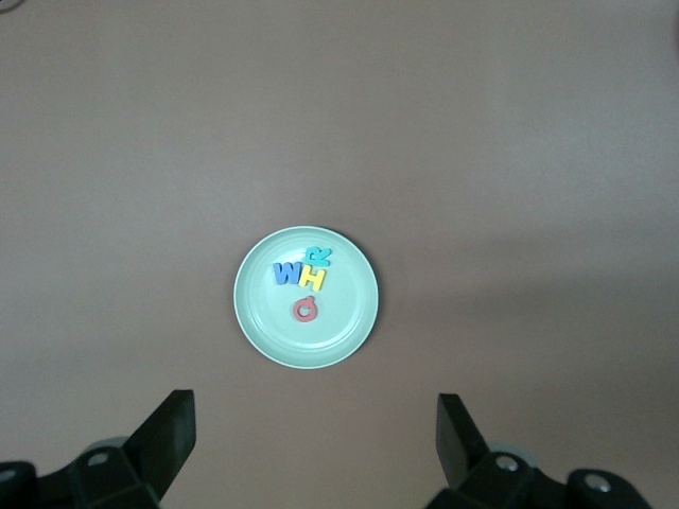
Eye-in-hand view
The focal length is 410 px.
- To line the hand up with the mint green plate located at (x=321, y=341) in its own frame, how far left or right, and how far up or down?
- Left: 2.1 cm, down: 9.5 cm
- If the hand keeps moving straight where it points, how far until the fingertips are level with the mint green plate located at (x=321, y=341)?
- About 42.3 cm
